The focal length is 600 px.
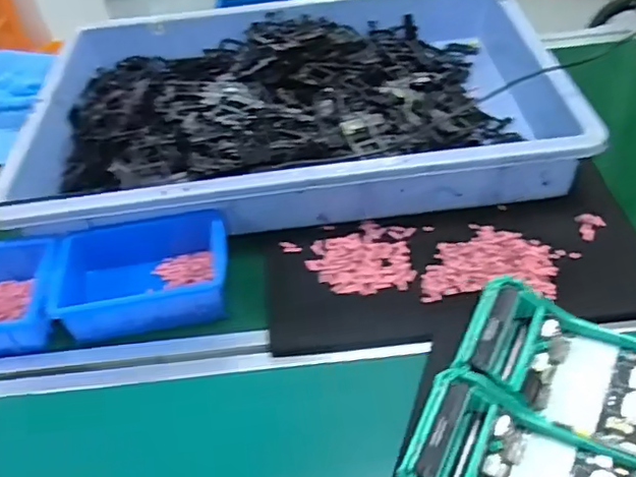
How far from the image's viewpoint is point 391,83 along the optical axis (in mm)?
649

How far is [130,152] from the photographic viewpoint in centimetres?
58.8

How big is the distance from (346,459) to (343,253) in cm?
33.2

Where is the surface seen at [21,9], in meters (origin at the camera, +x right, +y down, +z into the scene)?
(-0.686, -0.531, 1.385)

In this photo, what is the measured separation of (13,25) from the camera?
4.483ft

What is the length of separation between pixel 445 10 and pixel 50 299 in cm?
57.8

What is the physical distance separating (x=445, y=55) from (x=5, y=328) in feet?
1.852

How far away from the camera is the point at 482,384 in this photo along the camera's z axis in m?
0.374

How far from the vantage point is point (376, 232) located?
1.856ft

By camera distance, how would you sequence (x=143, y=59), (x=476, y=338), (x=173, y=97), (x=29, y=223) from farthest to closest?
1. (x=143, y=59)
2. (x=173, y=97)
3. (x=29, y=223)
4. (x=476, y=338)

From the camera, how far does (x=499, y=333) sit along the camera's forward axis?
1.258 feet

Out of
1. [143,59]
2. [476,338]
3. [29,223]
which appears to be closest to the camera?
[476,338]

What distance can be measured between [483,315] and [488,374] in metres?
0.037

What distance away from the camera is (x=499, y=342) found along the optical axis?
0.382 meters

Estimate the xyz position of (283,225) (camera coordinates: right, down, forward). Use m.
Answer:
(-0.033, -0.013, 0.577)

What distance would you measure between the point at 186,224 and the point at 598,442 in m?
0.392

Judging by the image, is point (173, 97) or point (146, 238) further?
point (173, 97)

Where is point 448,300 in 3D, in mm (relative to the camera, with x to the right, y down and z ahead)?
(110, 52, 504)

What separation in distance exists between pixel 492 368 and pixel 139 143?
1.314 ft

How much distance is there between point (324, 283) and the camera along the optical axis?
1.728 feet

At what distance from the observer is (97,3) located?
1.745m

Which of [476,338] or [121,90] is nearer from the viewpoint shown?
[476,338]
